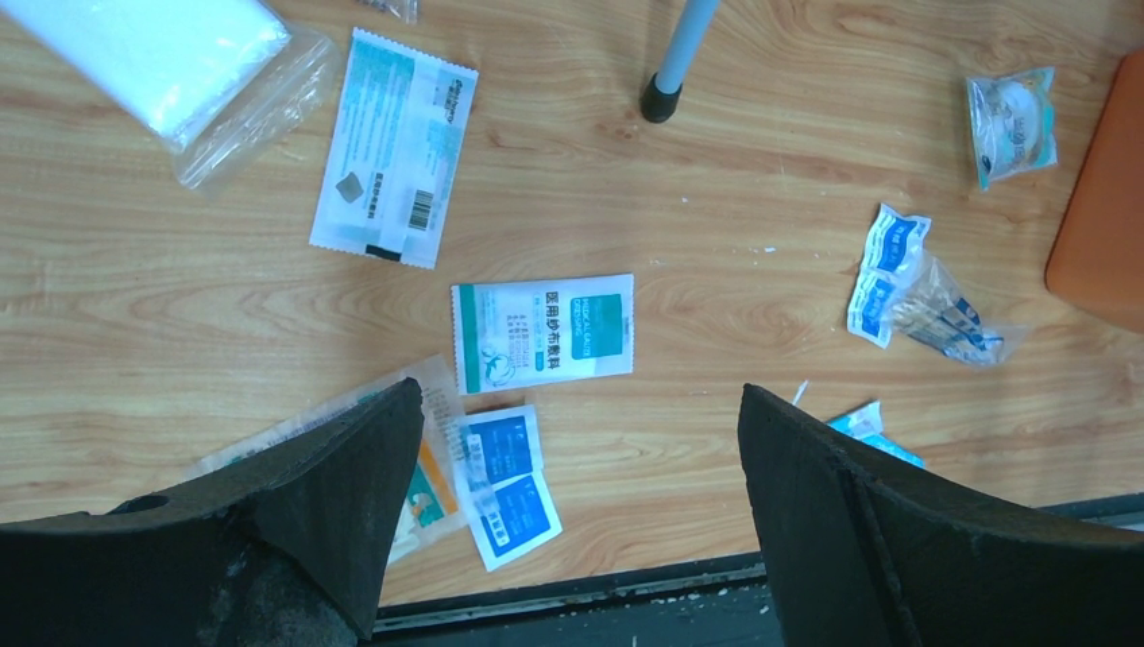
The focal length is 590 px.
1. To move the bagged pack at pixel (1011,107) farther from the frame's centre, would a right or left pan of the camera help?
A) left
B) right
A
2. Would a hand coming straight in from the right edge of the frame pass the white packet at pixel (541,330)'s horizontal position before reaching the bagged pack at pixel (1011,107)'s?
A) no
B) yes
A
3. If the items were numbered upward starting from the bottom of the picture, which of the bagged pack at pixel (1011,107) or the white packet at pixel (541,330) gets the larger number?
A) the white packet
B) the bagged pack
B
